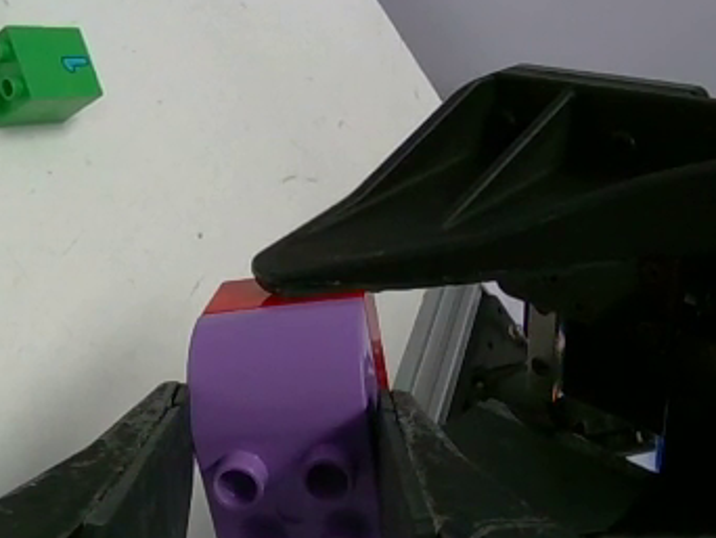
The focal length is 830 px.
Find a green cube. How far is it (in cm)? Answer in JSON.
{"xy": [34, 76], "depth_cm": 33.8}
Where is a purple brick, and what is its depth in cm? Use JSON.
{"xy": [281, 373], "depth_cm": 14.5}
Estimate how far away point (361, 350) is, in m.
0.145
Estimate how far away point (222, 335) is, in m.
0.150
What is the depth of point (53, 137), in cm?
37.6
